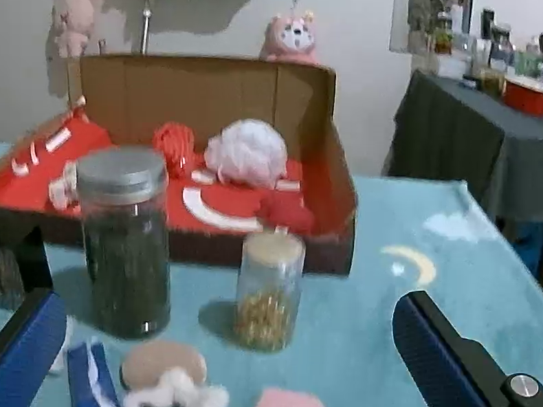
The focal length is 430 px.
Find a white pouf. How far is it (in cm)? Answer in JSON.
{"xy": [245, 151], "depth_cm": 49.4}
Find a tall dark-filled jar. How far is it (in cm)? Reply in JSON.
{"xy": [126, 243], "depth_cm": 24.8}
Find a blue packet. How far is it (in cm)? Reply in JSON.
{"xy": [92, 388], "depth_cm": 22.1}
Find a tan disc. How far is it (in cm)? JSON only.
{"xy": [163, 359], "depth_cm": 25.6}
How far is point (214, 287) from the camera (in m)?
0.343
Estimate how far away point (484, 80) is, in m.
1.088
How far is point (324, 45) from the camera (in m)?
1.335
